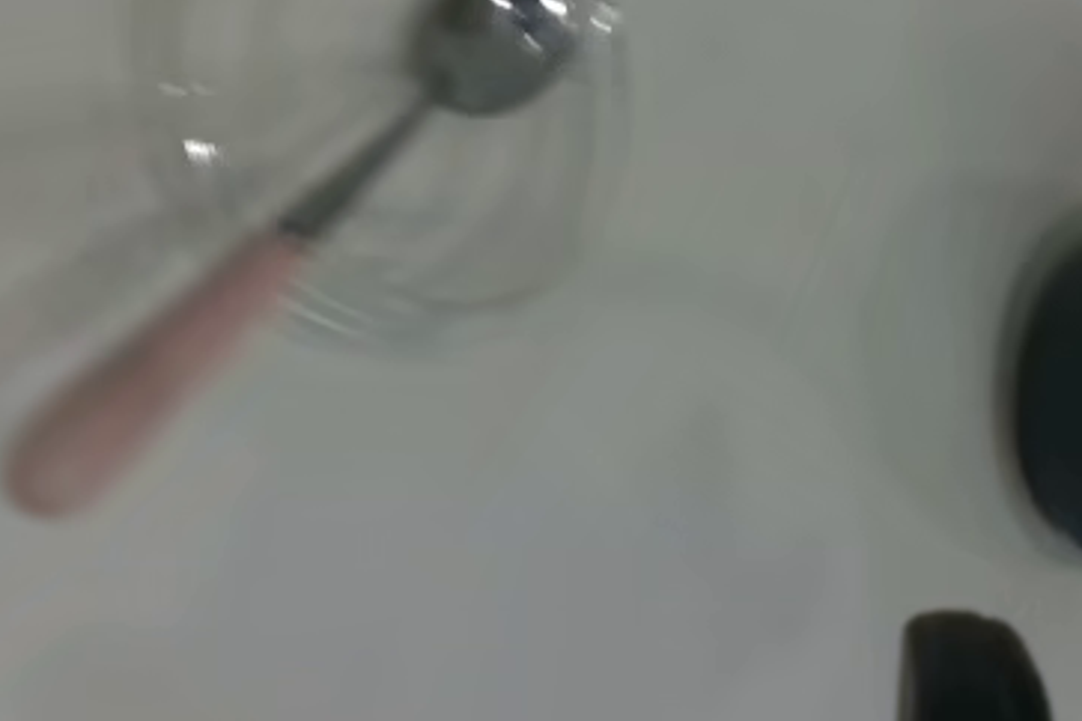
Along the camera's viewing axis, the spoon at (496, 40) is 34 cm out.
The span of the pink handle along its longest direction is 6 cm.
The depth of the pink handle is 28 cm.
